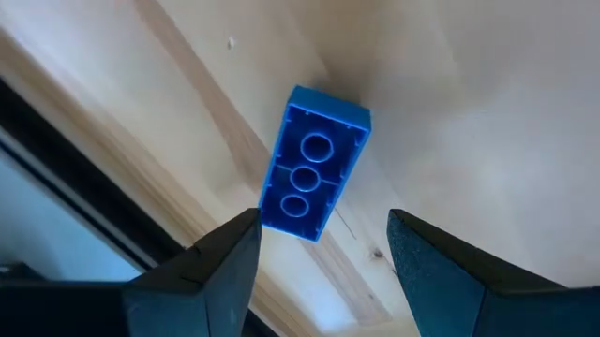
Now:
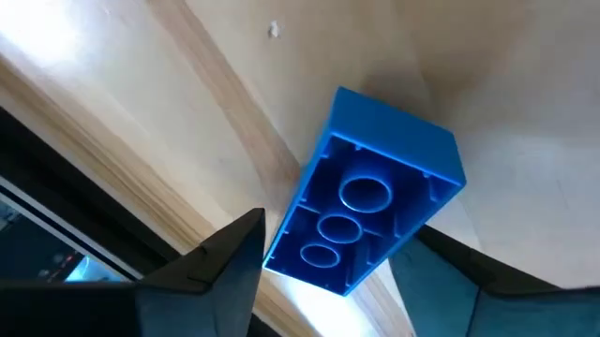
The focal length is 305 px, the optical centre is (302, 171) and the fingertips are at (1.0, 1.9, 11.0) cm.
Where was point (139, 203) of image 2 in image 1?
[143, 193]
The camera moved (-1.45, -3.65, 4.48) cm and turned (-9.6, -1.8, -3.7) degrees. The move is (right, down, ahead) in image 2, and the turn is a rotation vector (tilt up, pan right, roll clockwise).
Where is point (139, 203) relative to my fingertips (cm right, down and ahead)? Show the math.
In image 1: (143, 193)
Lens distortion: small
With the camera's turn undone = (143, 193) rotated by (9.6, 1.8, 3.7) degrees = (155, 132)
Disparity in y = 132 - 203 = -71 px
Pixels from centre = 132 - 171 = -39 px
Depth = (focal length * move down - pixels from centre * move ahead) / disparity = (305 * (-3.65) - (-39) * 4.48) / (-71) = (-1113.25 - (-174.72)) / (-71) = -938.53 / (-71) = 13.2 cm
Right of the camera = (x - centre x) * depth / focal length = (139 - 302) * 13.2 / 305 = -7.1 cm
Down from the camera = (y - centre y) * depth / focal length = (203 - 171) * 13.2 / 305 = 1.4 cm
From the fingertips = (right, down, depth) - fingertips = (-7.1, 1.4, 13.2) - (1.0, 1.9, 11.0) = (-8.1, -0.5, 2.2) cm
Between the fingers? no
